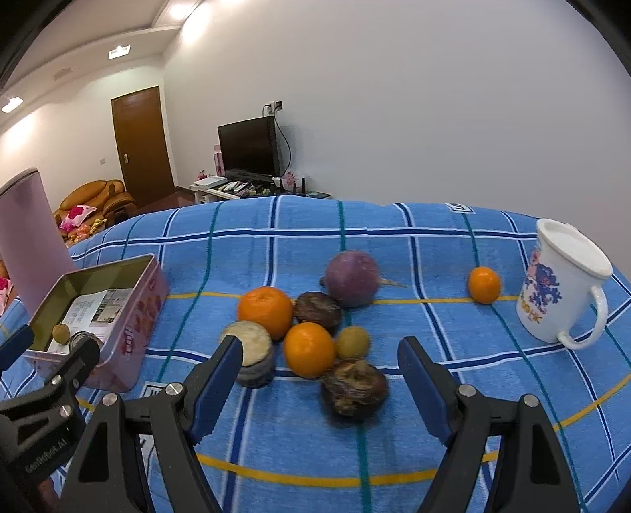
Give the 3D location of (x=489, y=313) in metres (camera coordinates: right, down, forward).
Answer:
(0.177, 0.055, 0.199)

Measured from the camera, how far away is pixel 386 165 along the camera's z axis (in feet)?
3.991

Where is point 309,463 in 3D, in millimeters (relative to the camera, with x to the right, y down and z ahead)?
(-4, 121, 107)

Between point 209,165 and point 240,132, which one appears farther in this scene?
point 209,165

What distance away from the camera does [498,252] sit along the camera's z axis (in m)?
0.236

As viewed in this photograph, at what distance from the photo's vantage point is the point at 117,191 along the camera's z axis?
254.0cm

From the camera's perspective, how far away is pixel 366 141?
48.32 inches

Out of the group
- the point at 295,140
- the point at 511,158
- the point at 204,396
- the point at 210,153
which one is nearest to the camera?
the point at 204,396

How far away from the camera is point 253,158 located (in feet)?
5.707

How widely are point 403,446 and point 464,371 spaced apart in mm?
79

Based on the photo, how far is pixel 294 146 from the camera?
1.606 meters

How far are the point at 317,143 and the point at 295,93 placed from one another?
0.403 metres

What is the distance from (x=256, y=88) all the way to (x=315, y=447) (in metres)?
2.119

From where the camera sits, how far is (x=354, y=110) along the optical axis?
118.5cm

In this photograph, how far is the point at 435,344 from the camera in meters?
0.178

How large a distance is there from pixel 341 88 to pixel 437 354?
1438 mm

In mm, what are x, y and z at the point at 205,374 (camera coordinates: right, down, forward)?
(-41, 43, 77)

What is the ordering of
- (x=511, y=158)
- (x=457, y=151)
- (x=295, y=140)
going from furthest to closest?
(x=295, y=140)
(x=457, y=151)
(x=511, y=158)

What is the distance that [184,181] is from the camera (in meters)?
3.426

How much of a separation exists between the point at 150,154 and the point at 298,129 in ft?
10.767

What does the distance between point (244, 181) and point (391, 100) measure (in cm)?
129.6

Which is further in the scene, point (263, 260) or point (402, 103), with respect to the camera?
point (402, 103)
